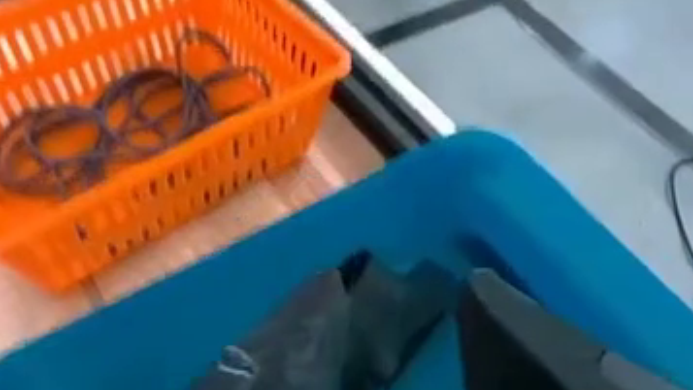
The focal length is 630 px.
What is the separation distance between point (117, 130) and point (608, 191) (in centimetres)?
127.8

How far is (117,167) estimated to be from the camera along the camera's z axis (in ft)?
0.907

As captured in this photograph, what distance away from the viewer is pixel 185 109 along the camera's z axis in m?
0.289

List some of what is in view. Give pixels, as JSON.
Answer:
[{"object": "black rubber band", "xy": [352, 357]}]

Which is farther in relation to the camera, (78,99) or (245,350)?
(78,99)

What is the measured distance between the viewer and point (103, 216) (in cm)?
21.7

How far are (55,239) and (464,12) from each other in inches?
65.38

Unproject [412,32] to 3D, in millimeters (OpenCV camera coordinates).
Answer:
(175, -431, 1666)

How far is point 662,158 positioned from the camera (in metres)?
1.439

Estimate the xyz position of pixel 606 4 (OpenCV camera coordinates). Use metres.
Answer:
(0.740, -0.541, 1.782)

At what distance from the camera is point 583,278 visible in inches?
8.20

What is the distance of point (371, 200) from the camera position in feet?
0.684

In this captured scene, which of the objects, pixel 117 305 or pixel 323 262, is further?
pixel 323 262

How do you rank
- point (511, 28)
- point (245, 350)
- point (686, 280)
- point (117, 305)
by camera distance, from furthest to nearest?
point (511, 28)
point (686, 280)
point (117, 305)
point (245, 350)

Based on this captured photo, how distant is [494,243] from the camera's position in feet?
0.791

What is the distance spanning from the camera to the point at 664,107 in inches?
60.57

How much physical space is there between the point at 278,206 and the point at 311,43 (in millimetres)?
70

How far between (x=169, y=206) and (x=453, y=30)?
1546 mm
